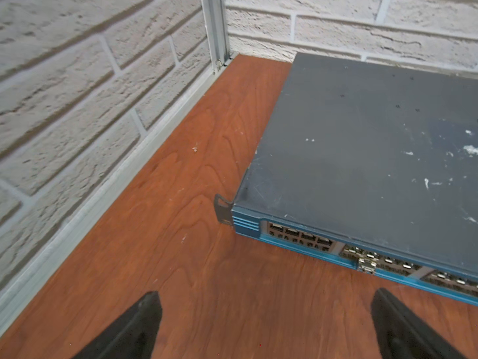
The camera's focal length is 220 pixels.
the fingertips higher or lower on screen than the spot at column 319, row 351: higher
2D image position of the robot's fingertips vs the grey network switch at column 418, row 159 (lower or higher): lower
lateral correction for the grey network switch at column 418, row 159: right
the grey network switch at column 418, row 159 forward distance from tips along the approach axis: 142 millimeters
